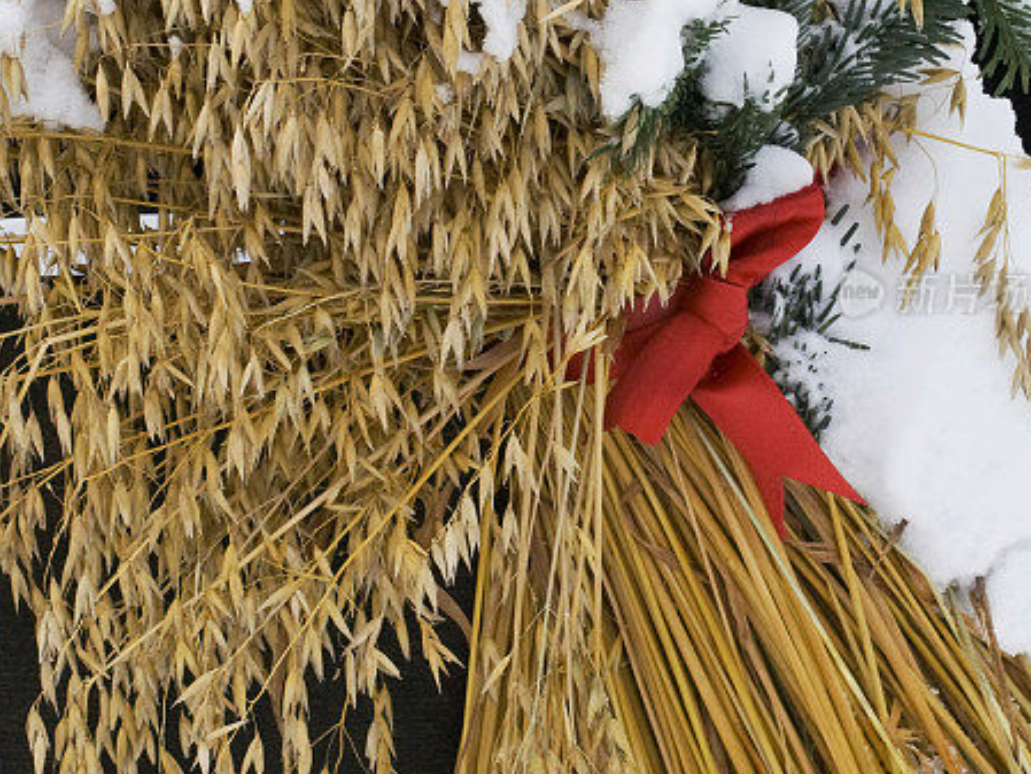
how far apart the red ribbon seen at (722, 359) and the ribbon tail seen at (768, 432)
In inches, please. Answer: 2.0 in
